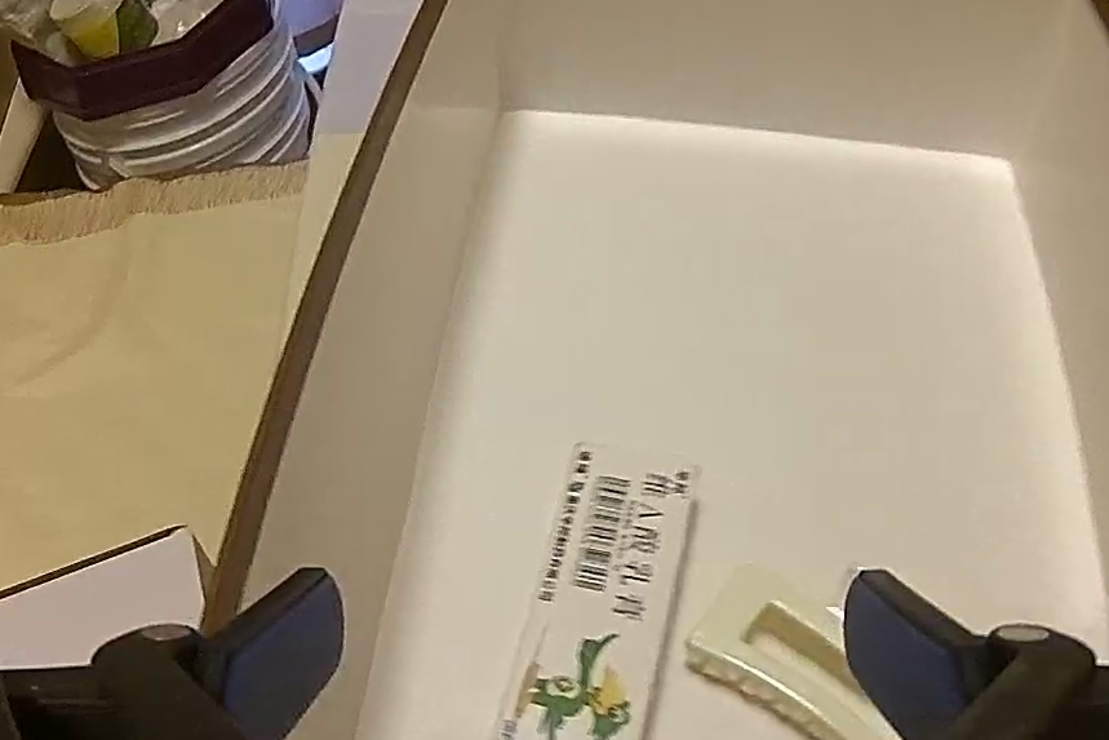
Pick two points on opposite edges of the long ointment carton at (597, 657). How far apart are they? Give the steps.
Actual span ≈ 3.6 cm
Opposite edges: (530, 639), (661, 674)
Span in the image = sqrt((661 - 530)^2 + (674 - 639)^2) = 136 px
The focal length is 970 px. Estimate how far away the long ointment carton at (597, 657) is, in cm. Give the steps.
Distance from the camera = focal length * actual span / span in the image = 970 * 3.6 / 136 = 25.7 cm
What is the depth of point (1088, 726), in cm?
8.5
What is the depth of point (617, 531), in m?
0.270
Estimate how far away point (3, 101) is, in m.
0.921
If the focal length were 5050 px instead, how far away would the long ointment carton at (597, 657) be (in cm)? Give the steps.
Distance from the camera = focal length * actual span / span in the image = 5050 * 3.6 / 136 = 133.7 cm
